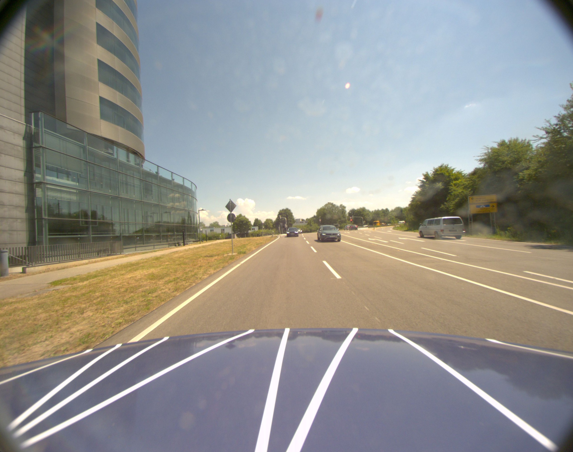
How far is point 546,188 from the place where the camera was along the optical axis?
16.5 metres

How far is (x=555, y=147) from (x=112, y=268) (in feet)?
104

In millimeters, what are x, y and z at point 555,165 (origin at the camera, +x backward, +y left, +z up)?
(-14252, -18994, 4458)

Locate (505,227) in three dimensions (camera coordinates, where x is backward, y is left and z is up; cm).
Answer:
(-1911, -2068, 4)

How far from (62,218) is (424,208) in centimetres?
5087

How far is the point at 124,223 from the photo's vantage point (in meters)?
17.5

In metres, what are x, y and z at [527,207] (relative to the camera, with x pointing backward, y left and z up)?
(-20.05, -23.90, 2.11)

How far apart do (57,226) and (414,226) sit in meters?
48.7

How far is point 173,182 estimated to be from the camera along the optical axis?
25281mm

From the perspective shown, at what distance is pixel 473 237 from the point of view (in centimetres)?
1759

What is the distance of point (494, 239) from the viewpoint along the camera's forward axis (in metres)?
15.4

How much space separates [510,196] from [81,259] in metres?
37.5

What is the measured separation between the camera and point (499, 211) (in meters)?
23.1

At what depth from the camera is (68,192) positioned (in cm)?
1407

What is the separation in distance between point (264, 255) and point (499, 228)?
25842 mm

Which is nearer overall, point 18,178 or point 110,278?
point 110,278

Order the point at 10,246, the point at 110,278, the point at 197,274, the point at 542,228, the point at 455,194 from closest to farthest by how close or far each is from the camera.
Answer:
1. the point at 197,274
2. the point at 110,278
3. the point at 10,246
4. the point at 542,228
5. the point at 455,194

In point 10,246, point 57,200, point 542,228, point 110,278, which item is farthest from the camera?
point 542,228

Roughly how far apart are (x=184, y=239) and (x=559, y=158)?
114 feet

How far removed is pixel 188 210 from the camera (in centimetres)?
2774

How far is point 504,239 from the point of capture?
15101 mm

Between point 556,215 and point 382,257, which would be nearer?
point 382,257
